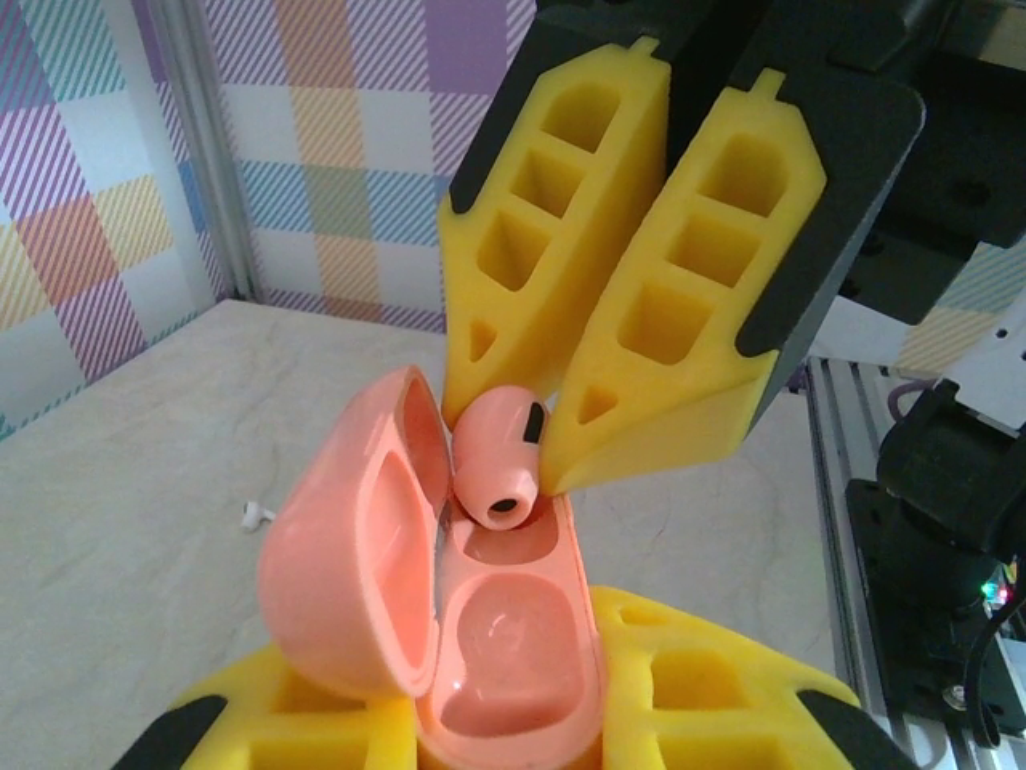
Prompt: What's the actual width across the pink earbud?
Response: 13 millimeters.

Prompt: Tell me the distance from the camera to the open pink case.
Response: 75 millimeters.

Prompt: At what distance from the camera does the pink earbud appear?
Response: 88 millimeters.

